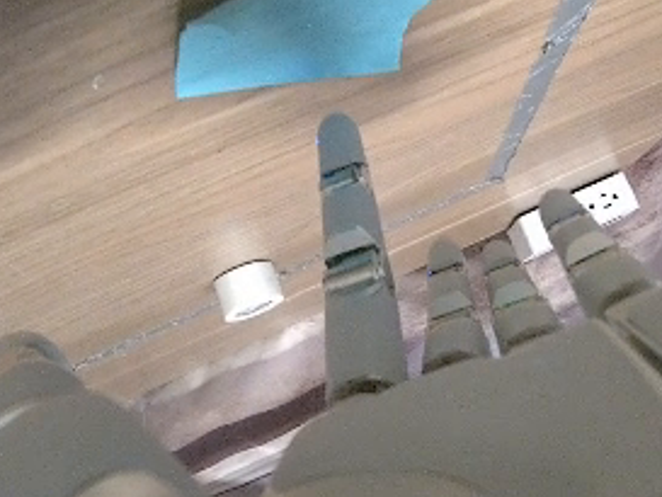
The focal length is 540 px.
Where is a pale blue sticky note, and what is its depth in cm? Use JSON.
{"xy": [311, 25], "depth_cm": 15.6}
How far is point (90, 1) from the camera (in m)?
0.121
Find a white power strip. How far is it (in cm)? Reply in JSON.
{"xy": [609, 200], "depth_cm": 63.1}
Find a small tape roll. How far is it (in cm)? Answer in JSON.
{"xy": [248, 287], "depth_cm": 34.9}
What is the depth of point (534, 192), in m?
0.556
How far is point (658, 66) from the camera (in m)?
0.334
